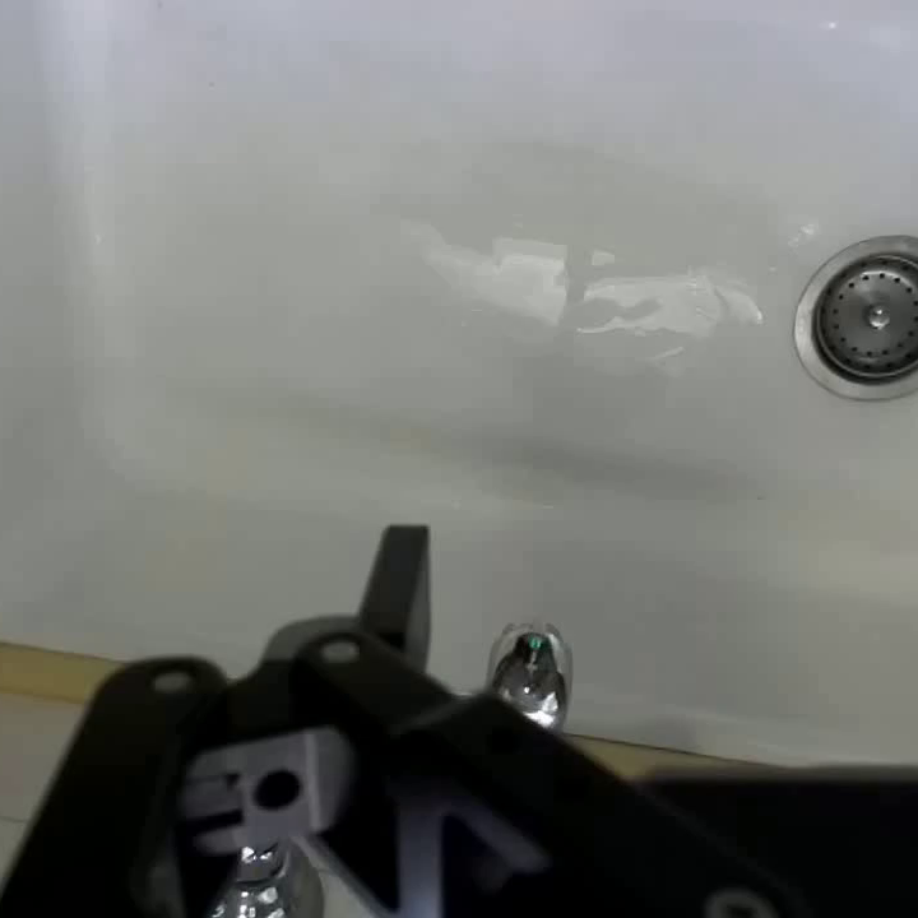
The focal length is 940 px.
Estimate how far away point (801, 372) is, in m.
0.637
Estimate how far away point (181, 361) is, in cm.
67.0
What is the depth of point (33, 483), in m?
0.646
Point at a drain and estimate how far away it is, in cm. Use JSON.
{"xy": [880, 295], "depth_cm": 60.7}
